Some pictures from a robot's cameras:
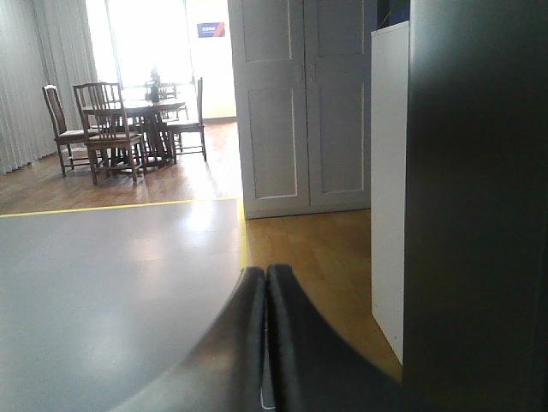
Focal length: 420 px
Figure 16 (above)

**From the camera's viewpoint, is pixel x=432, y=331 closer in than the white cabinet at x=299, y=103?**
Yes

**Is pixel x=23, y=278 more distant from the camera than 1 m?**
Yes

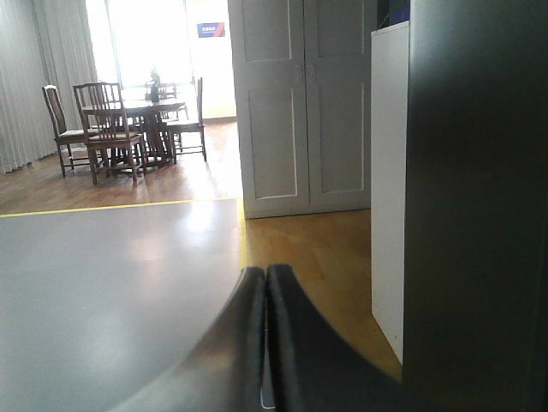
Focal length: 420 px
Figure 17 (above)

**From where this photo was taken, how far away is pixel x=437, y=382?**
Roughly 1.06 m

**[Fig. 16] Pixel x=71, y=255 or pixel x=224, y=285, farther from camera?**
Pixel x=71, y=255

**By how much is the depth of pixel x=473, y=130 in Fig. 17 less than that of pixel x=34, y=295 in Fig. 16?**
1.35 m

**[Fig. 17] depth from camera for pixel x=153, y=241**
Roughly 2.72 m

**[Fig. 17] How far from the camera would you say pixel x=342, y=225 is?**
Roughly 2.65 m

